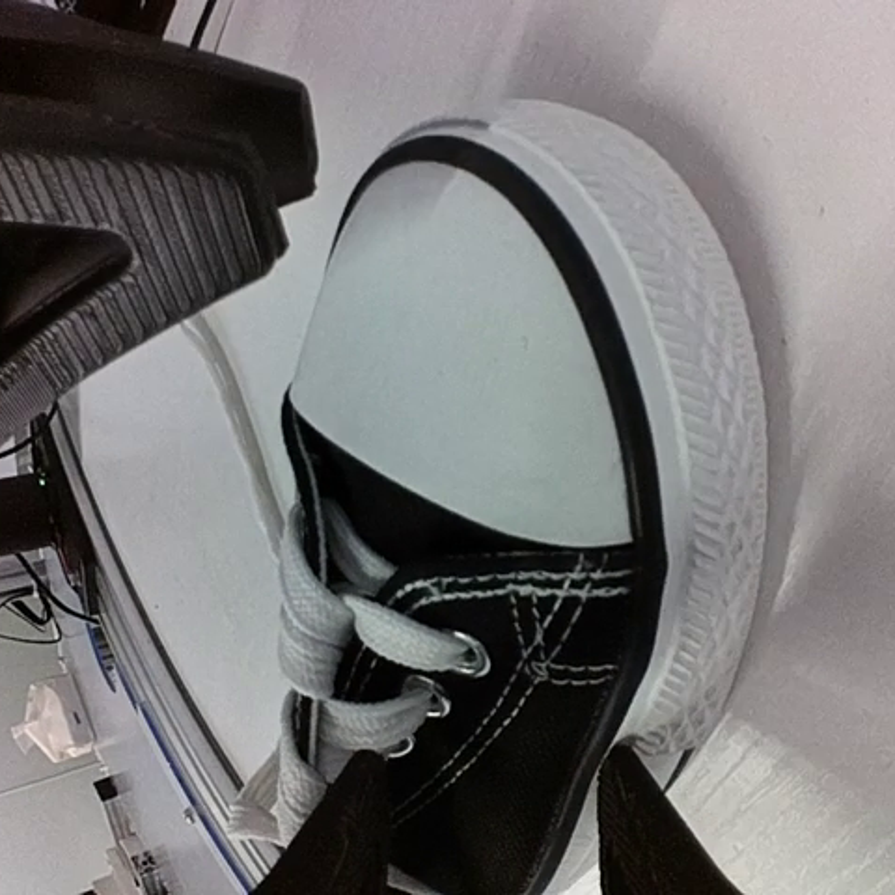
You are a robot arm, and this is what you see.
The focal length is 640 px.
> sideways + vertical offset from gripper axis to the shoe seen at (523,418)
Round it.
0 centimeters to the right / 5 centimeters up
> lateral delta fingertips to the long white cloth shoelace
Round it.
3 centimeters to the left
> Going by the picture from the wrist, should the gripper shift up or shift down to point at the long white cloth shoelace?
up
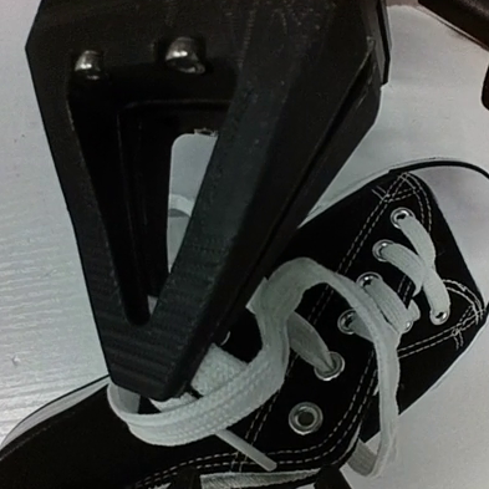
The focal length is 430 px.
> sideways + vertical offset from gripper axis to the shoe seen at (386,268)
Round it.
4 centimeters to the right / 2 centimeters up
